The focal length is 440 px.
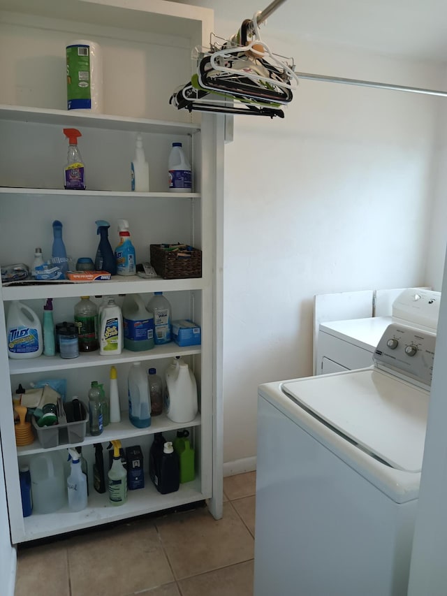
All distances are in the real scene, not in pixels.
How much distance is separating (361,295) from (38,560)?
2152 mm

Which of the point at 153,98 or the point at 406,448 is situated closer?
the point at 406,448

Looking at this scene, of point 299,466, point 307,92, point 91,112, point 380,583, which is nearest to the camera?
point 380,583

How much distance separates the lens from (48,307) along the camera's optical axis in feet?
6.32

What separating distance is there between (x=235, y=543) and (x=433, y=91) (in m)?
2.27

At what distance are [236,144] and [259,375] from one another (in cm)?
127

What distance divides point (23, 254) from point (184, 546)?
59.2 inches

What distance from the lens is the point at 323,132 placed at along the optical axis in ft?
7.95

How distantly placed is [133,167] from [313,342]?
1427mm

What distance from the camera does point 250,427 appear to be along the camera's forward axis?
2.57m

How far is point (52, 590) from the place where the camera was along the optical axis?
1783 millimetres

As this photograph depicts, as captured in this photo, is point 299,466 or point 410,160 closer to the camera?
point 299,466

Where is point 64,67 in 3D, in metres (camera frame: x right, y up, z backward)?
(-0.67, 0.97, -1.85)

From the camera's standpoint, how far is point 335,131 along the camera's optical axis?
8.05ft

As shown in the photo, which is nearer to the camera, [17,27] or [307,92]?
[17,27]

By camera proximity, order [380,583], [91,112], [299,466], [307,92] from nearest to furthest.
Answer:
1. [380,583]
2. [299,466]
3. [91,112]
4. [307,92]

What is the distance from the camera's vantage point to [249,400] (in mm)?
2539

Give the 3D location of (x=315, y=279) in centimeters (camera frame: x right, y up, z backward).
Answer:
(54, 11, -257)

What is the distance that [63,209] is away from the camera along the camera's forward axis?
1965 mm

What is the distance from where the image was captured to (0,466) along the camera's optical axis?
1.77 meters

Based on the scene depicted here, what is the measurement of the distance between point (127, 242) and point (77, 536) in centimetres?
139

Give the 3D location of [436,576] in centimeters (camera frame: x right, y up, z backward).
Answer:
(35, -45, -72)

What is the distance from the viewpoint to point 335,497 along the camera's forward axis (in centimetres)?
113
